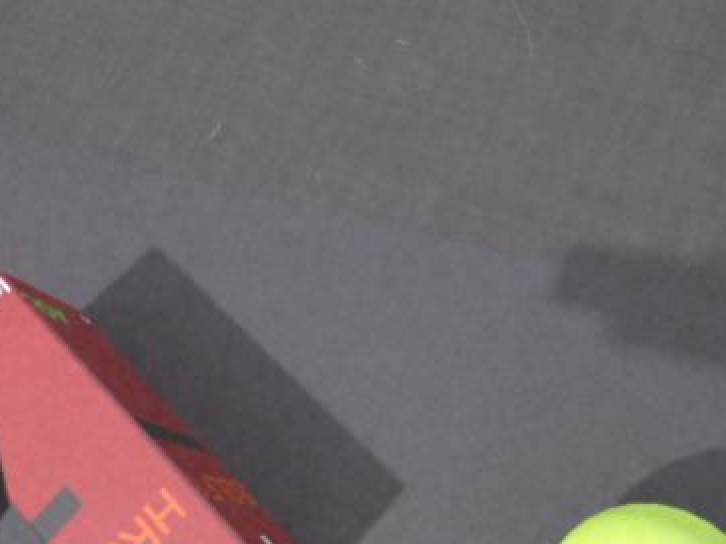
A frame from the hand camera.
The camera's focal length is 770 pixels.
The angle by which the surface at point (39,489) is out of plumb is 90 deg.
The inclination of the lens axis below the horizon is 66 deg.
